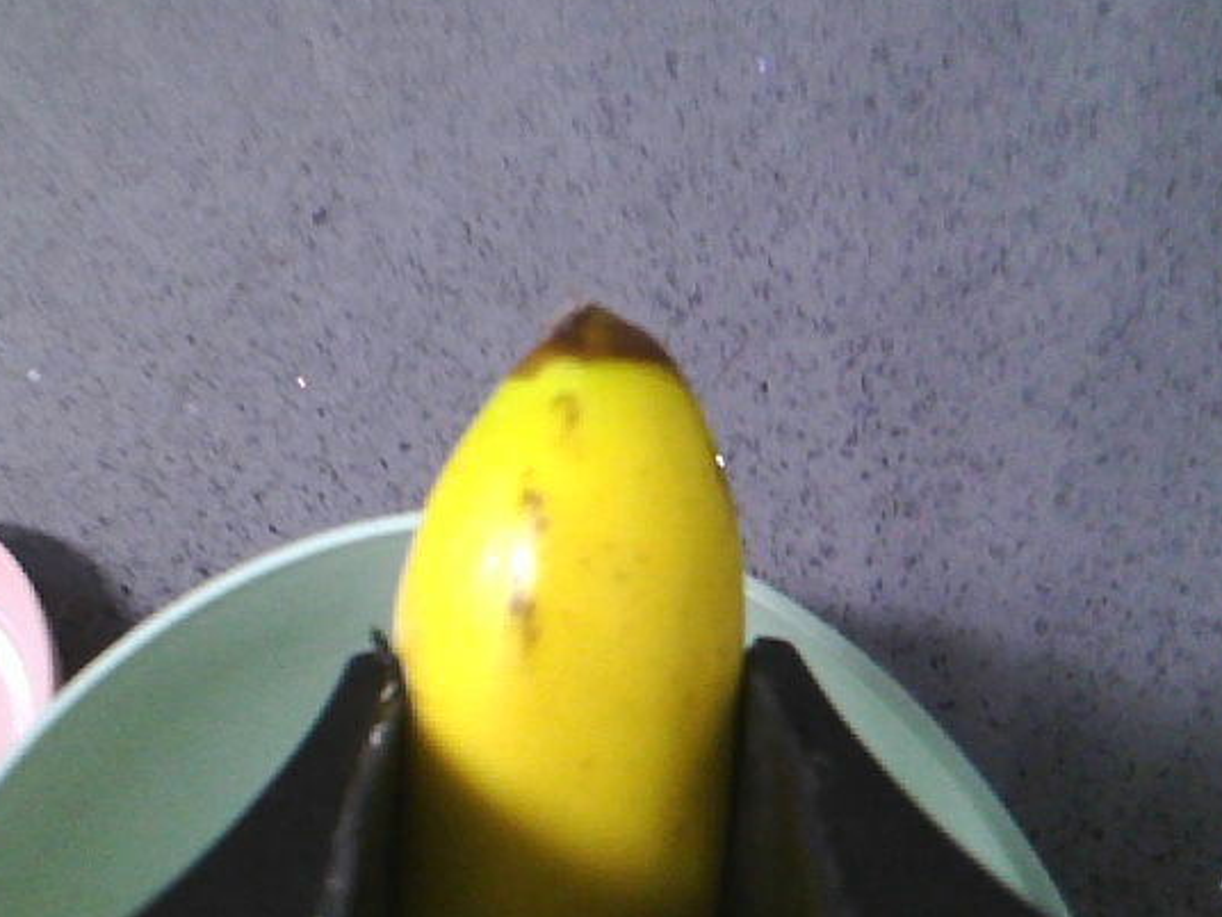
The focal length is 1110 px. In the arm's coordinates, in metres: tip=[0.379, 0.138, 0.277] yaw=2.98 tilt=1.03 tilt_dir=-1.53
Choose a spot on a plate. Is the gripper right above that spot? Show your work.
Plate: at (176, 726)
Spot straight below the gripper: (533, 726)
Gap right in the image ≈ -0.099 m
Gap up in the image ≈ 0.042 m
Image right, in the arm's axes = (cos(yaw), sin(yaw)) = (cos(2.98), sin(2.98)) = (-0.987, 0.161)
Image up, in the arm's axes = (-sin(yaw), cos(yaw)) = (-0.161, -0.987)
Move = gap right × image right + gap up × image up = -0.099 × (-0.987, 0.161) + 0.042 × (-0.161, -0.987) = (0.091, -0.057) m
Goal = tip + move = (0.379, 0.138) + (0.091, -0.057) = (0.470, 0.081) m
Distance to move = √(0.091² + (-0.057)²) = 0.107 m
Lined up (within 0.02 m)? 0.107 ≥ 0.02, so no
